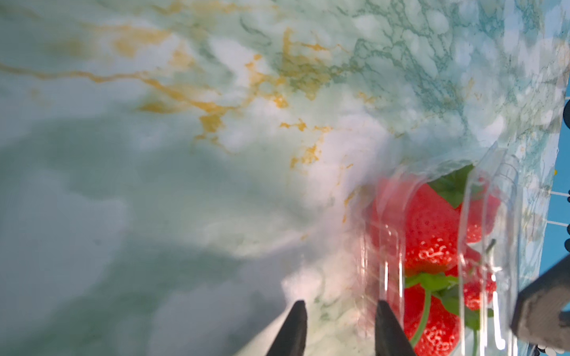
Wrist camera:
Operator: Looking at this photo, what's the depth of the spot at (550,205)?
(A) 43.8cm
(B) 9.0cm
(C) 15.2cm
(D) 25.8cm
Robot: (A)
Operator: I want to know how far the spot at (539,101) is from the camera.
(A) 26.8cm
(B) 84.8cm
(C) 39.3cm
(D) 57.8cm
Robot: (A)
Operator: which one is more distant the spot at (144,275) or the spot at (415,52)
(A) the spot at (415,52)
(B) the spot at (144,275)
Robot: (A)
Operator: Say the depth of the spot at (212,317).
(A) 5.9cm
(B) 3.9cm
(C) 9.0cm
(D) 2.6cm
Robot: (C)
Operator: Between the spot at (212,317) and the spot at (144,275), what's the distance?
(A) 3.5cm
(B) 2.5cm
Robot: (B)
